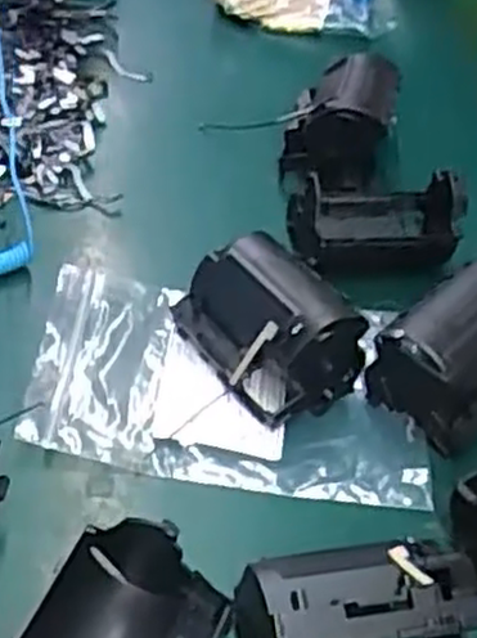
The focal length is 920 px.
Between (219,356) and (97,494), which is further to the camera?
(219,356)

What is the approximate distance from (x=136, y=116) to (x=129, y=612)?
0.31m

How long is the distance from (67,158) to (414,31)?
0.26 metres

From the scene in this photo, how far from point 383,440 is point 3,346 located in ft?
0.53

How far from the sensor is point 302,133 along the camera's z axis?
1.528 ft

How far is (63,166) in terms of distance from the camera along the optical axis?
457 millimetres

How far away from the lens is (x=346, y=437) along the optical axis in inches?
14.28

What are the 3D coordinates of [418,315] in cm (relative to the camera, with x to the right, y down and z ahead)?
(6.8, 0.0, 36.0)

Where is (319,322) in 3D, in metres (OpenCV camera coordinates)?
(0.029, 0.002, 0.345)

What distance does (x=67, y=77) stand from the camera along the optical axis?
49.2 centimetres

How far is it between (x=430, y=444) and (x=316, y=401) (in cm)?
4.6

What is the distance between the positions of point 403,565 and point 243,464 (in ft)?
0.27

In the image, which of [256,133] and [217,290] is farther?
[256,133]

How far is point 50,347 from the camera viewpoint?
0.36 meters

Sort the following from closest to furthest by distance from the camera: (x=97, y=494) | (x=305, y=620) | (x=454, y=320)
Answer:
(x=305, y=620) → (x=97, y=494) → (x=454, y=320)

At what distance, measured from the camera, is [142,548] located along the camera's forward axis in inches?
11.18

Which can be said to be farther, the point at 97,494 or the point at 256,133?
the point at 256,133

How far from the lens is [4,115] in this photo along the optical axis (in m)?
0.47

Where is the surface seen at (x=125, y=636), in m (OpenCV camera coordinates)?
(-0.036, 0.101, 0.284)

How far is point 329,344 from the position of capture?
35.6cm

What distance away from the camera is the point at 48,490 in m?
0.33

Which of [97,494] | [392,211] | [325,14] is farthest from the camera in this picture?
[325,14]

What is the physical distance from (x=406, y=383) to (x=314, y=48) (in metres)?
0.28
